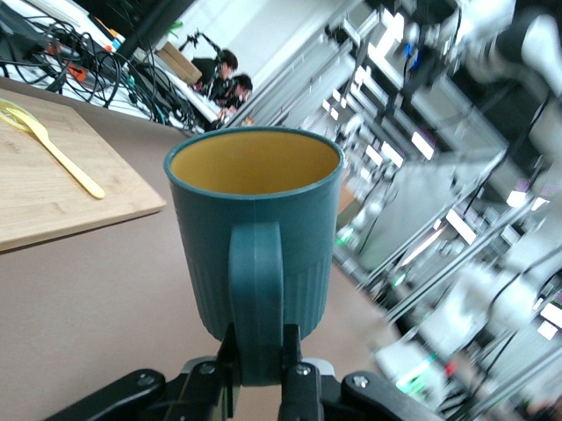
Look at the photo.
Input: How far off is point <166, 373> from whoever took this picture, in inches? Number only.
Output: 13.0
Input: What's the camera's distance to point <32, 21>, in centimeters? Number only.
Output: 68.0
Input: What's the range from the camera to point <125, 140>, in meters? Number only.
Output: 0.697
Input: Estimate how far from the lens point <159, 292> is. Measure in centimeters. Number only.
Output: 41.6
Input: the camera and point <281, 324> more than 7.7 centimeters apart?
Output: Yes.
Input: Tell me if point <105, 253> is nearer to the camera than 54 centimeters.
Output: Yes.
